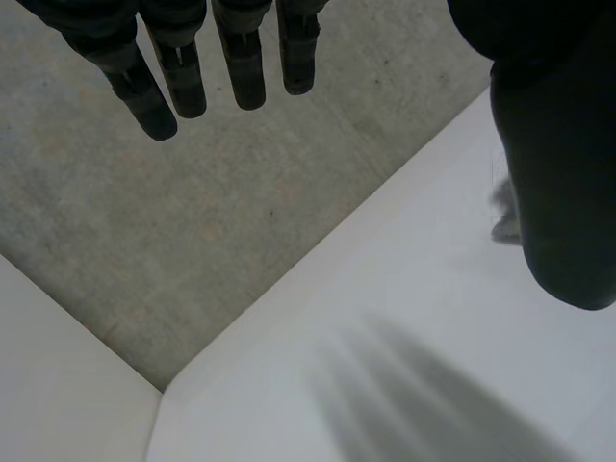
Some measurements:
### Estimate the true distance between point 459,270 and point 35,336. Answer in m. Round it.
0.55 meters.

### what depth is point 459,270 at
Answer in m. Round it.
0.33 meters.

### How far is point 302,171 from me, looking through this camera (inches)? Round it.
27 inches.

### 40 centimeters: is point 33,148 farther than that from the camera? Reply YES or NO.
YES.

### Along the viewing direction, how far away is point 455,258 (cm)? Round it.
35 centimeters.

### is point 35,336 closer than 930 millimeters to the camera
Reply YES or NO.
YES.

